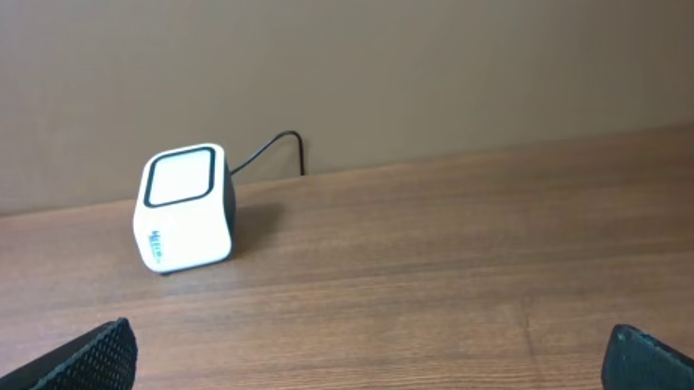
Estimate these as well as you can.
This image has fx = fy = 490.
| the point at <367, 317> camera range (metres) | 0.389 |
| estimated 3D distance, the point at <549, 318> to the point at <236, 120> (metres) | 0.443 |
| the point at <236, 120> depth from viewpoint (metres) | 0.631 |
